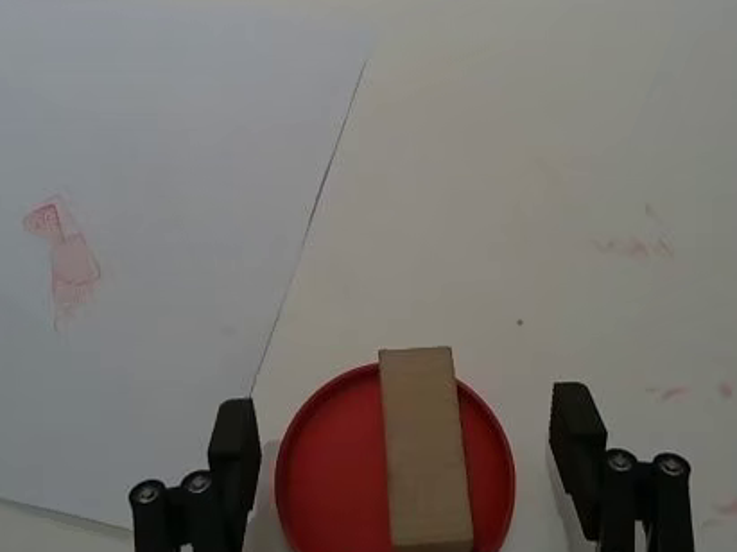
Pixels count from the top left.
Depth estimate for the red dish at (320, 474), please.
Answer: 18.4 cm
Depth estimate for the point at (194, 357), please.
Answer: 21.7 cm
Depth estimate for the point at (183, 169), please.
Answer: 25.2 cm
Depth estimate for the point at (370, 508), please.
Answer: 17.8 cm
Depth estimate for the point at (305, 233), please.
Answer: 23.7 cm
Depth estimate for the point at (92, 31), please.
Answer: 28.7 cm
